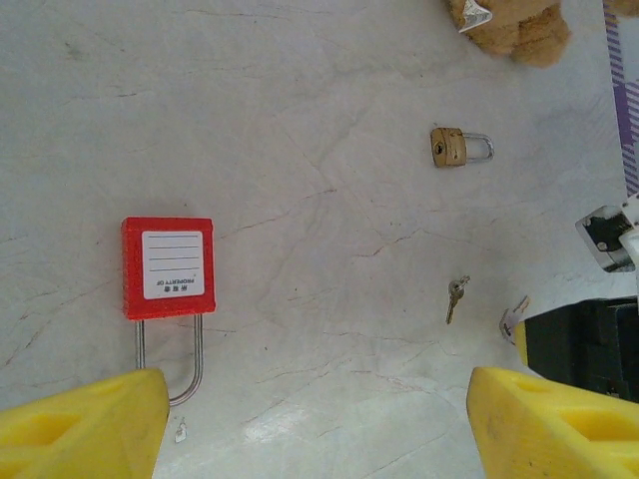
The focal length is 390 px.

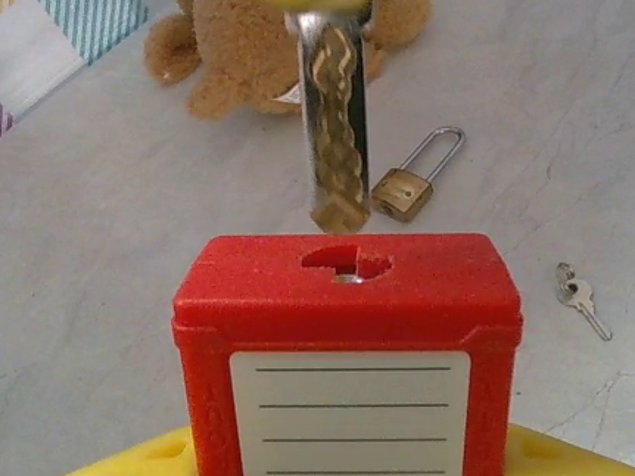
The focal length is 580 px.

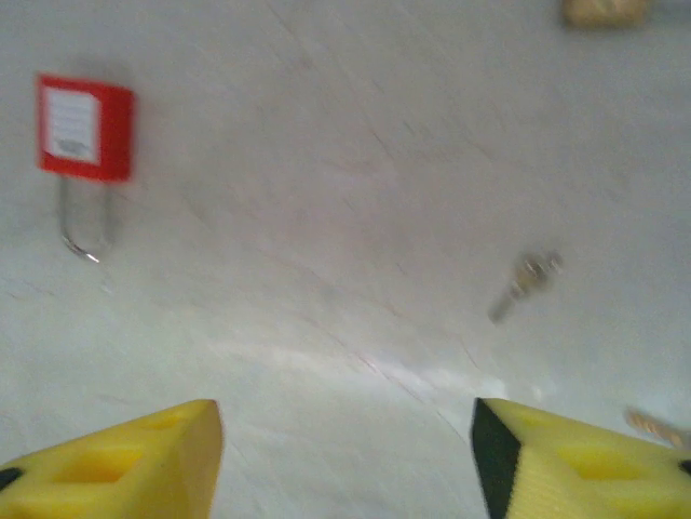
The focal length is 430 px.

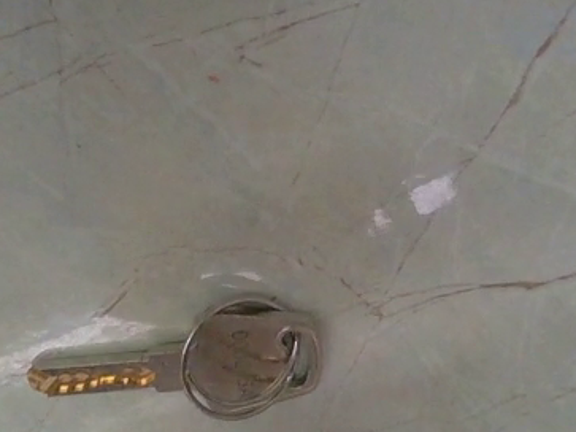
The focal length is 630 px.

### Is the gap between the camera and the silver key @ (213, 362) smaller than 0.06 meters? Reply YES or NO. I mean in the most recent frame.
NO

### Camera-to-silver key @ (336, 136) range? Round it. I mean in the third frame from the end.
Approx. 0.06 meters

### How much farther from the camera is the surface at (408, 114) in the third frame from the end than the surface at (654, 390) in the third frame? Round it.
0.20 meters

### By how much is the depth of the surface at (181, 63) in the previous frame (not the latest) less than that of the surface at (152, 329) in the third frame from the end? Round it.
0.14 meters

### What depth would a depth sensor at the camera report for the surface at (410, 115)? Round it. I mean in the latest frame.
Approx. 0.10 meters

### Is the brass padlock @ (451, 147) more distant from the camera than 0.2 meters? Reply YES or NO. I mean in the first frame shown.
YES

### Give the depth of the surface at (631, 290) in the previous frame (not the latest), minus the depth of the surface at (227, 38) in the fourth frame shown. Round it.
0.09 meters

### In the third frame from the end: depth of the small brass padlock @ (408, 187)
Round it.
Approx. 0.33 meters

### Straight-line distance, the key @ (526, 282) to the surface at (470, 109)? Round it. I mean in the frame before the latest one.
Approx. 0.08 meters

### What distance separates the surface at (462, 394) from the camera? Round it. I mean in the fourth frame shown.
Approx. 0.12 meters

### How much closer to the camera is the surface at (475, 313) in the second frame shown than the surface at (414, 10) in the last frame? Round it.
0.03 meters

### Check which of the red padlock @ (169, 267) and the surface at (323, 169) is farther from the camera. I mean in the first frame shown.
The surface at (323, 169)

